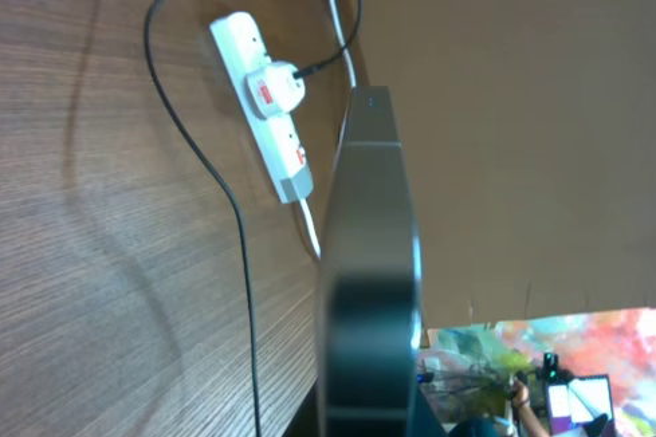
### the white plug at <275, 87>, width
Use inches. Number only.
2.1

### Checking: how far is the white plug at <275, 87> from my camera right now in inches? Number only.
17.0

